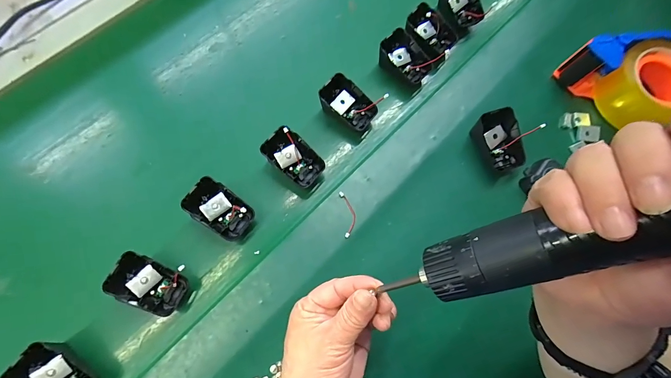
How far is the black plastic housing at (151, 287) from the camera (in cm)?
33.0
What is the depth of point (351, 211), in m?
0.363
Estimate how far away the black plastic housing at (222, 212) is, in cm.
35.6
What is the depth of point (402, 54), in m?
0.403
